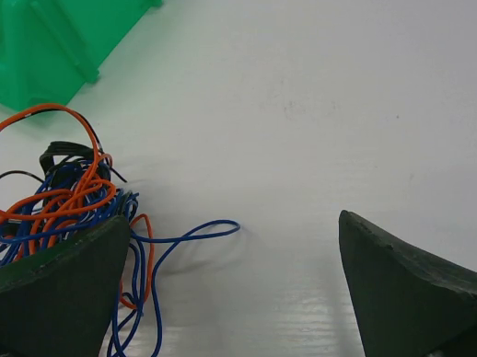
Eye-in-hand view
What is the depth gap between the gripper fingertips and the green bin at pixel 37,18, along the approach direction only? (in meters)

Something like 0.124 m.

